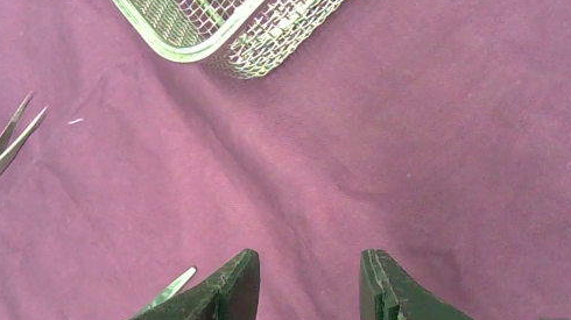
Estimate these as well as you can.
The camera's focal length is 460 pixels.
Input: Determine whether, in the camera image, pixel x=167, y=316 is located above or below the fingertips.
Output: below
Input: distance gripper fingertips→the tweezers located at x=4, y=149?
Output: 28.5 cm
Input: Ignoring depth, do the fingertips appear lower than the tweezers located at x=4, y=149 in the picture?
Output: yes
